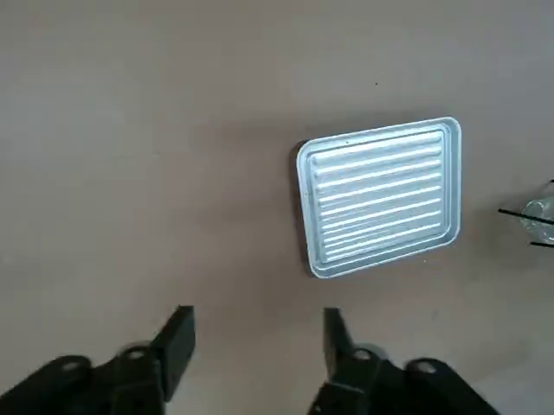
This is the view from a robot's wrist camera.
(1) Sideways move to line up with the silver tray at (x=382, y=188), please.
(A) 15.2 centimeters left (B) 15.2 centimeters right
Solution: B
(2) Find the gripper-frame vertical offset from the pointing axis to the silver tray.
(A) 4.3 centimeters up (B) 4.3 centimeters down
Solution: A
